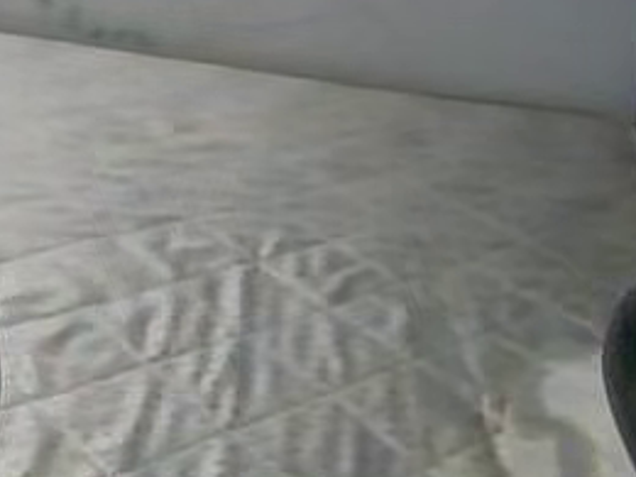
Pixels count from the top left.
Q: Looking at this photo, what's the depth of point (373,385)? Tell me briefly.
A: Close to 760 millimeters.
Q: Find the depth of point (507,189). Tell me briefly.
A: Around 1109 millimeters.
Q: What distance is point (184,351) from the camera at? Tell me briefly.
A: 758 millimeters, roughly.
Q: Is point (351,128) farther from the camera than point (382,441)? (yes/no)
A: yes
